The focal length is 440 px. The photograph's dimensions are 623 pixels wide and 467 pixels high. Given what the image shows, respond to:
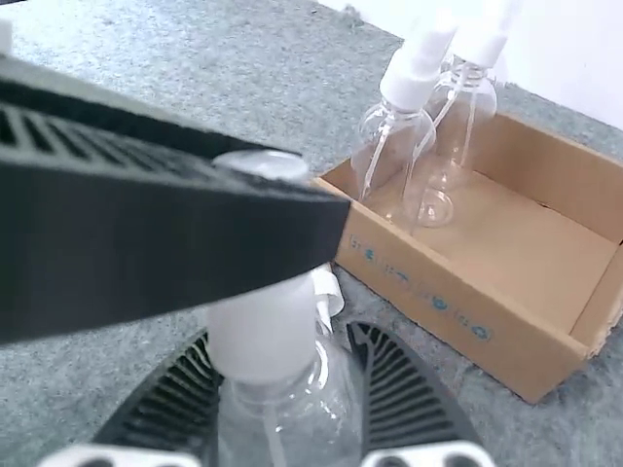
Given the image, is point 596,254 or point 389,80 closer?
point 389,80

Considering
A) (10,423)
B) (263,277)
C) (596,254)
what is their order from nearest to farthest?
(263,277) → (10,423) → (596,254)

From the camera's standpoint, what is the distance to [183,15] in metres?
0.513

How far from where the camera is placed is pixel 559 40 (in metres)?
0.407

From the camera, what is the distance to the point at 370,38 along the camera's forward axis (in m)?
0.507

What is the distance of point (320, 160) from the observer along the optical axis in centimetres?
34.5

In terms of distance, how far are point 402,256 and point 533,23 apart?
327 millimetres

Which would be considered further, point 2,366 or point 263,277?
point 2,366

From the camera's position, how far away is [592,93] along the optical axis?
41.1 centimetres

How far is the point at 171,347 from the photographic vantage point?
0.229m

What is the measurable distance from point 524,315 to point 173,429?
6.07 inches

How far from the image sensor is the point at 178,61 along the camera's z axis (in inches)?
17.15

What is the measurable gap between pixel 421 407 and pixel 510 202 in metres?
0.273

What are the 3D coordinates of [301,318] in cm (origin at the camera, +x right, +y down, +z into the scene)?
(-0.5, 2.1, 10.6)

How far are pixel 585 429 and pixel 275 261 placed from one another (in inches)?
8.59

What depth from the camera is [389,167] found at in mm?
236

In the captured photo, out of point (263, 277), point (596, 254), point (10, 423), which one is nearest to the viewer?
point (263, 277)

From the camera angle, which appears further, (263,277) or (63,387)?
(63,387)

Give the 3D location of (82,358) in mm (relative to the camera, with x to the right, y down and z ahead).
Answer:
(-121, 63, 223)

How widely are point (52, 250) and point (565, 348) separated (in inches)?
7.52

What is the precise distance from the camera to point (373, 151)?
0.747ft

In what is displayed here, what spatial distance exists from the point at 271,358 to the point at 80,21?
530 mm

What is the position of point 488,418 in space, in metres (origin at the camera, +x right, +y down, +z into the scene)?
(0.081, 0.090, 0.214)
